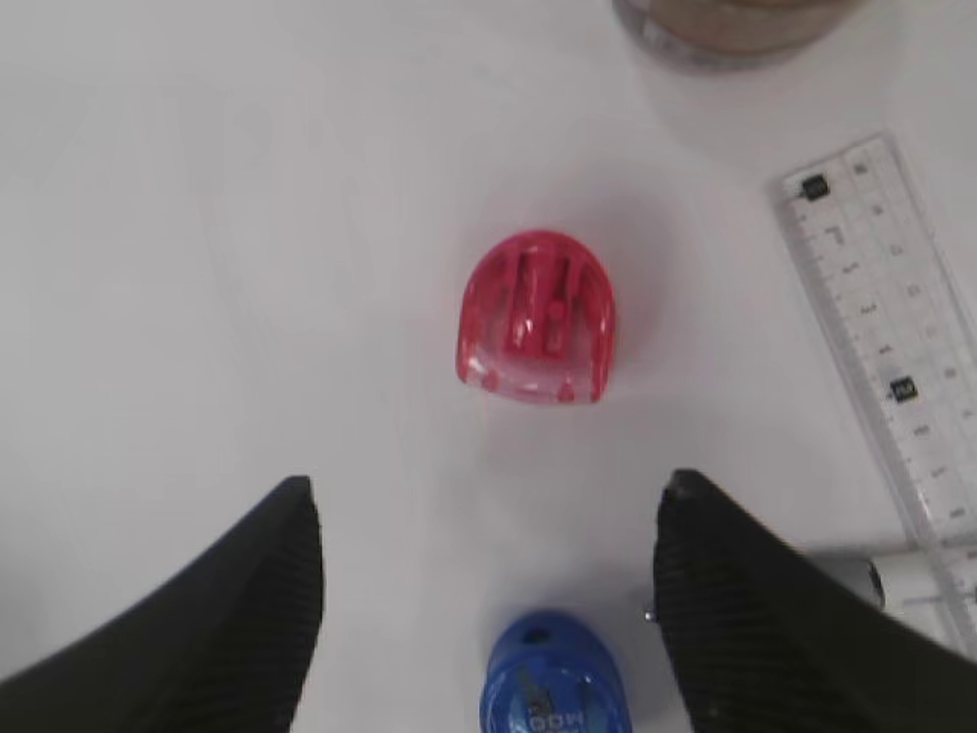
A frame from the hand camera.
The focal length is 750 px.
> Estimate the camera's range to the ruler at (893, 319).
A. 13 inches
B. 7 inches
B
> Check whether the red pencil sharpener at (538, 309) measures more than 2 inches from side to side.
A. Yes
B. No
B
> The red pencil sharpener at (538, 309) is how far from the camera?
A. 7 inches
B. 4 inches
A
